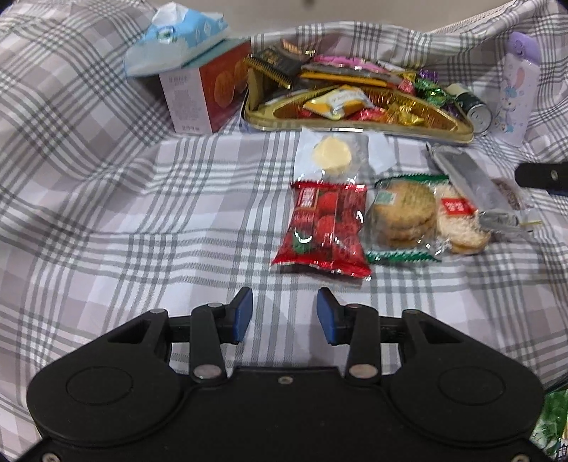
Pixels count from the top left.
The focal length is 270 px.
Prompt: How far away from the viewer does the coconut-crusted pastry @ x=458, y=221 sit, in centimetres?
Response: About 18.1 cm.

Prompt: How far away from the viewer does the spot at x=87, y=286 sit, in centimetres?
Response: About 17.1 cm.

Prompt: How far away from the viewer does the checked cloth @ x=106, y=213 sit, in centimetres?
Response: About 21.5 cm.

Prompt: How far away from the viewer does the biscuit box @ x=206, y=94 sit, in centimetres?
Response: About 26.6 cm.

Prompt: How far away from the viewer does the spot at x=69, y=307 sit, in centimetres?
Response: About 15.7 cm.

